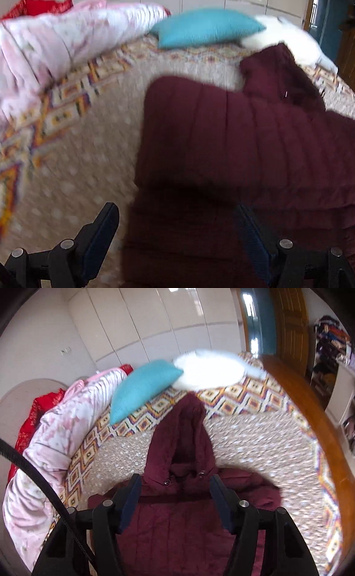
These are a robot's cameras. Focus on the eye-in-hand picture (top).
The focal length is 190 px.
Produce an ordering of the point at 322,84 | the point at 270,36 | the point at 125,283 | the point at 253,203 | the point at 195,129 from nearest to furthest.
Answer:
the point at 125,283 → the point at 253,203 → the point at 195,129 → the point at 322,84 → the point at 270,36

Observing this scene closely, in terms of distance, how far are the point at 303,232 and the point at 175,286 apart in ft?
0.463

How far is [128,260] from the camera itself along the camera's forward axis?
0.450ft

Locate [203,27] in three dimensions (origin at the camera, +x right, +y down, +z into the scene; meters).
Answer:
(0.094, -0.420, 0.585)

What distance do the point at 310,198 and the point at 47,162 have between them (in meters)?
0.363

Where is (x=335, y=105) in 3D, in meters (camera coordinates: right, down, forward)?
(0.463, -0.123, 0.403)

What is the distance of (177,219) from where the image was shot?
0.541 ft

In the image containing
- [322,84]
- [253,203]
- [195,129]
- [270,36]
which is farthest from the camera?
[270,36]

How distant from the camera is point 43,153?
0.841 ft

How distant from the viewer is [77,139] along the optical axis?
0.277 m

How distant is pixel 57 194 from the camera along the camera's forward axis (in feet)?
0.657

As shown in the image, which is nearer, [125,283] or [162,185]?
[125,283]

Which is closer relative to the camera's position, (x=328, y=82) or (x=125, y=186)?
(x=125, y=186)

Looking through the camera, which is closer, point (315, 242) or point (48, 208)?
point (315, 242)

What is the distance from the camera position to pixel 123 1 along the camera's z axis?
153.4cm

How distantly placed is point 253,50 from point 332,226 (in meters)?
0.742

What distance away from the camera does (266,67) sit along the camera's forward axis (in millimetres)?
386

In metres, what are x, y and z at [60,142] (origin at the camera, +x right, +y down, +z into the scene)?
(-0.194, -0.005, 0.270)

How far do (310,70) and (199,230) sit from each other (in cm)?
82.2

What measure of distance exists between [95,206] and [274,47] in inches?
22.26

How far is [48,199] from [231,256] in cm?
22.3

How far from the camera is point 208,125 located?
0.688 ft

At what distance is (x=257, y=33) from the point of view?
24.41 inches
